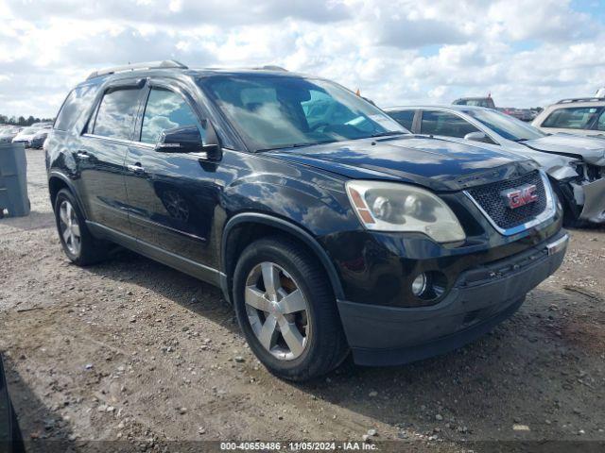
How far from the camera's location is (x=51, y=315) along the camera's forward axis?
14.3ft

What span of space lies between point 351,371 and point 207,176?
159 centimetres

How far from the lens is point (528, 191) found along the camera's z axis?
314cm

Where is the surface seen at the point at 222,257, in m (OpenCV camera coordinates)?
(-0.53, 0.20, 3.46)

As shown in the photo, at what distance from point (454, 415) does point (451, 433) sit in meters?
0.16

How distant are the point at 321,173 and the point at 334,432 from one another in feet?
4.57

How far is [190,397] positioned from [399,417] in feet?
4.01

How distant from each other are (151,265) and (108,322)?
4.91ft

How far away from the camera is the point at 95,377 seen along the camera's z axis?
132 inches

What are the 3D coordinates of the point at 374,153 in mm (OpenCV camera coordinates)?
(447, -453, 3211)

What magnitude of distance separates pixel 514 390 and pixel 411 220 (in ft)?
4.20

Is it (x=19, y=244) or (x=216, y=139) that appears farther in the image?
(x=19, y=244)

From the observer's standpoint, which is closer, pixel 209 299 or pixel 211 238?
pixel 211 238

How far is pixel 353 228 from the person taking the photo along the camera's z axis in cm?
265

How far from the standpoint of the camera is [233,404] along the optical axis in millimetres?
3010

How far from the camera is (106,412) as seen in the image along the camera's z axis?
296 centimetres

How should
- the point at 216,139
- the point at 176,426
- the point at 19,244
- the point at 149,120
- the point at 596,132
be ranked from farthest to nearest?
the point at 596,132 → the point at 19,244 → the point at 149,120 → the point at 216,139 → the point at 176,426

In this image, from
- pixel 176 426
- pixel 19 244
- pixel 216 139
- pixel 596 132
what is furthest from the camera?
pixel 596 132

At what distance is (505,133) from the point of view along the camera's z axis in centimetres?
730

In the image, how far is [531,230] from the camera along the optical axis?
300 cm

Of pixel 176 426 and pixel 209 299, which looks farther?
pixel 209 299

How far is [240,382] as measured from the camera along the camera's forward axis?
128 inches

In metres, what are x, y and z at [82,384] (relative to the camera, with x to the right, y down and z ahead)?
(-1.38, 1.00, 3.26)
